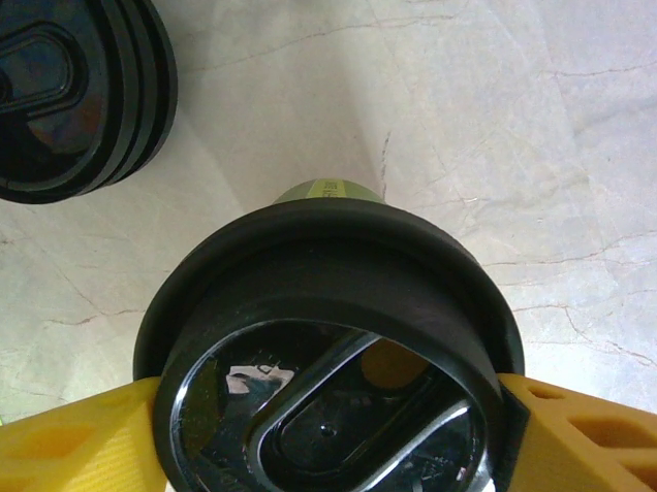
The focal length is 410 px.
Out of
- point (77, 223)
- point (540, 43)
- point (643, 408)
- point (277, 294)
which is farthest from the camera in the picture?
point (643, 408)

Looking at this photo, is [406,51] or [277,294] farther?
[406,51]

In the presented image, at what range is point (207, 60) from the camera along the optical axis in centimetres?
16.8

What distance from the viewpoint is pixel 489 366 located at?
7.6cm

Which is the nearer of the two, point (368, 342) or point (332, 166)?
point (368, 342)

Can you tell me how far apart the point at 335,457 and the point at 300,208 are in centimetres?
5.3

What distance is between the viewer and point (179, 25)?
164 mm

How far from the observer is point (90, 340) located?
0.21 meters

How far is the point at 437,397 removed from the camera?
78 millimetres

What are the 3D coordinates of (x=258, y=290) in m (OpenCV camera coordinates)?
(-0.012, 0.008, 0.071)

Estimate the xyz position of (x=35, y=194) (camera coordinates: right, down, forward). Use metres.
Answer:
(-0.104, -0.018, 0.142)

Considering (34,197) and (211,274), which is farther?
(34,197)

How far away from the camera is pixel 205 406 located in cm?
7.8

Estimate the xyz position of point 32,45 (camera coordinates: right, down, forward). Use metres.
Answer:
(-0.103, -0.070, 0.139)

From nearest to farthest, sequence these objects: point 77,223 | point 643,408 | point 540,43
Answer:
point 540,43 < point 77,223 < point 643,408

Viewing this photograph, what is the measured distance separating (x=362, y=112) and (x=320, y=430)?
5.22 inches

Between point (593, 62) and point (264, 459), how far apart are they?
19.1 cm

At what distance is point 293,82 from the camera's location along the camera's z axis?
17.1cm

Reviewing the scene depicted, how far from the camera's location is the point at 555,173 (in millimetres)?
183

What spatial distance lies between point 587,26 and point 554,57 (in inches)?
0.62

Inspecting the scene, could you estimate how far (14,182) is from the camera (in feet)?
0.46

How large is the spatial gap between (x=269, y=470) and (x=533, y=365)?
0.599 feet

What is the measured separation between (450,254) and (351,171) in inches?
4.19
